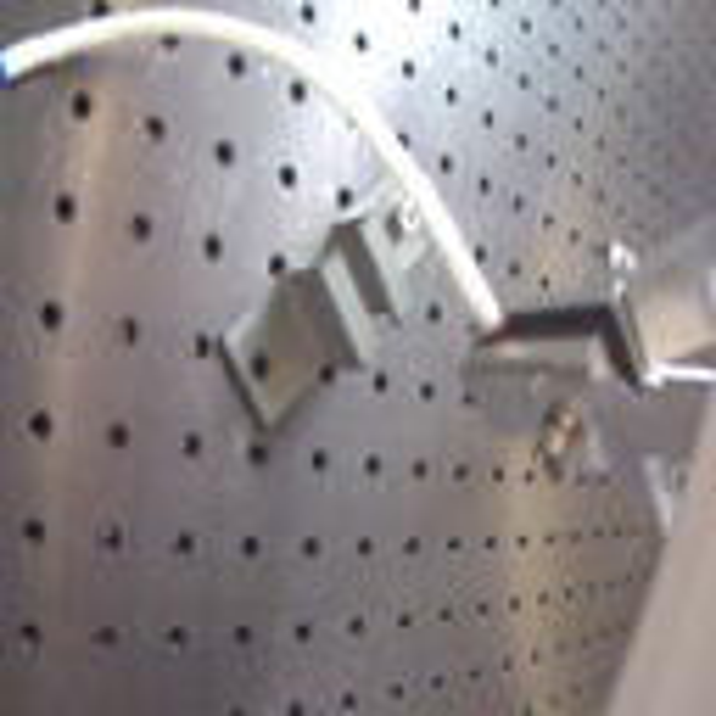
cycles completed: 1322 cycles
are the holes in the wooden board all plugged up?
the board with the holes is actually shiny metal, not wood, and most of the holes look open.
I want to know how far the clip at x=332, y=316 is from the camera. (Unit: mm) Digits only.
189
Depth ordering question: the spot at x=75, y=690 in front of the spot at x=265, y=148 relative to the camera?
Yes.
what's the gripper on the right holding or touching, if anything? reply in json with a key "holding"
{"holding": "white cable"}
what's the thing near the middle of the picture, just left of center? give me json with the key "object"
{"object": "bent grey metal bracket"}
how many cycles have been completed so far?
1322 cycles have been completed so far.
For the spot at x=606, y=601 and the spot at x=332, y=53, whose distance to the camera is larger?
spot at x=606, y=601
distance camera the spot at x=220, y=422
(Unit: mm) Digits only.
192
